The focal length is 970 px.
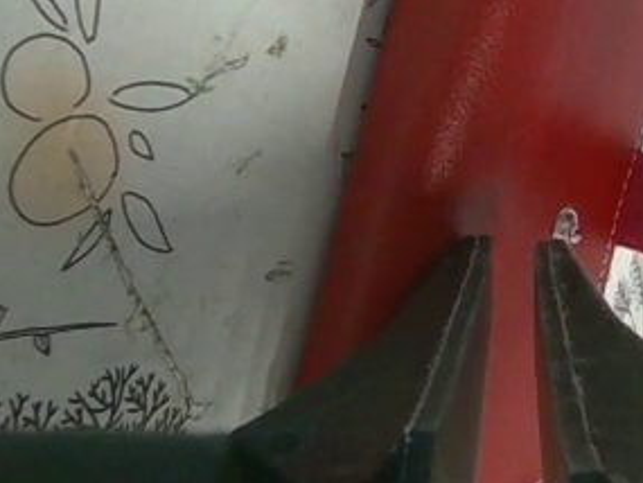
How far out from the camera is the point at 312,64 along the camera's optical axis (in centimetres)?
13.1

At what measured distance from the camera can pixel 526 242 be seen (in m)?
0.161

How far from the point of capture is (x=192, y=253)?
124 mm

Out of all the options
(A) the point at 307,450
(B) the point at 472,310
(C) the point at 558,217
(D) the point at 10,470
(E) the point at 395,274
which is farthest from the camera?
(C) the point at 558,217

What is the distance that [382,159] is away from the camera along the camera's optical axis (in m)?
0.137

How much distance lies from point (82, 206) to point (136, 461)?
0.076m

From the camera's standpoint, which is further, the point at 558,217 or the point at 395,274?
the point at 558,217

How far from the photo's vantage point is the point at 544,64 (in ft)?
0.477

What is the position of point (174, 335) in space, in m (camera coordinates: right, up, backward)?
(-0.017, -0.011, -0.126)

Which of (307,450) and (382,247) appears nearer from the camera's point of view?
(307,450)

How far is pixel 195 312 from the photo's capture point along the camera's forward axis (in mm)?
127

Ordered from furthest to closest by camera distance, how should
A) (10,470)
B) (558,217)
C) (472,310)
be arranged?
(558,217), (472,310), (10,470)

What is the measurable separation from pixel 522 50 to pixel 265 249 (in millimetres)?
47

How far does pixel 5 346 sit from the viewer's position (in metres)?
0.107

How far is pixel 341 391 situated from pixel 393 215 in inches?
2.01

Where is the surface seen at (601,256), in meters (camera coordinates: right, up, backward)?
(0.055, -0.003, -0.186)

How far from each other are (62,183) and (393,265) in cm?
5.0

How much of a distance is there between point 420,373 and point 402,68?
5.6 cm

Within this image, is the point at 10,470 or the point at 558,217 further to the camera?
the point at 558,217

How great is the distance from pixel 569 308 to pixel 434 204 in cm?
3.5

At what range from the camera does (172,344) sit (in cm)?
12.6

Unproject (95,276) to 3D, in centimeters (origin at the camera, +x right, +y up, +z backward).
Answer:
(-2.4, -0.3, -11.4)

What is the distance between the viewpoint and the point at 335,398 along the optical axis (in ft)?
0.289
